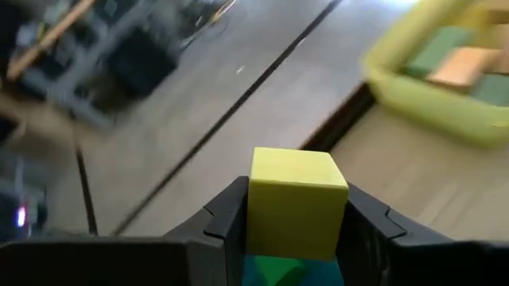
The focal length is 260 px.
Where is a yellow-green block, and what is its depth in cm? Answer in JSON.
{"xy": [297, 194], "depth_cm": 7.7}
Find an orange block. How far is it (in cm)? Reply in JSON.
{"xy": [469, 60], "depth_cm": 23.5}
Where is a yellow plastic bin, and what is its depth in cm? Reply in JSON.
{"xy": [472, 119], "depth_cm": 19.0}
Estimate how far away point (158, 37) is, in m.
2.616
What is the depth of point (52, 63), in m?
2.184
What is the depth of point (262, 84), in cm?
178.4
